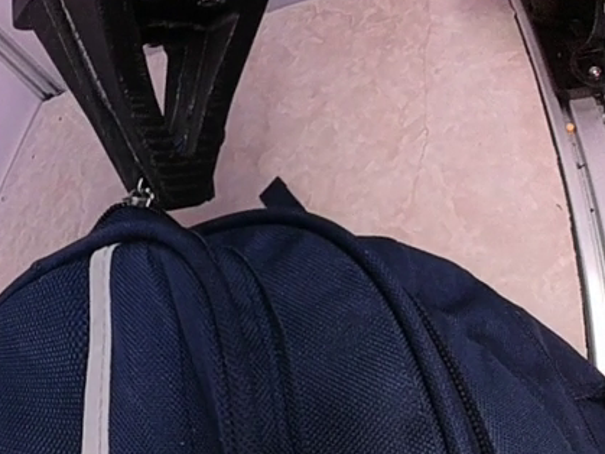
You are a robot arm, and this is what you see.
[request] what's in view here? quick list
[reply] navy backpack, black gripper, pale marbled surface, metal rails
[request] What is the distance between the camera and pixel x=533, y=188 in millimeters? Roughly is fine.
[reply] Approximately 333 millimeters.
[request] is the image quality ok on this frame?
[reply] Usable and evenly lit, but a bit soft and grainy with a pinkish tint on the surface.
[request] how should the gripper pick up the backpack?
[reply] Pinch a fold of fabric or a strap firmly and lift slowly, since the bag is soft and can sag.
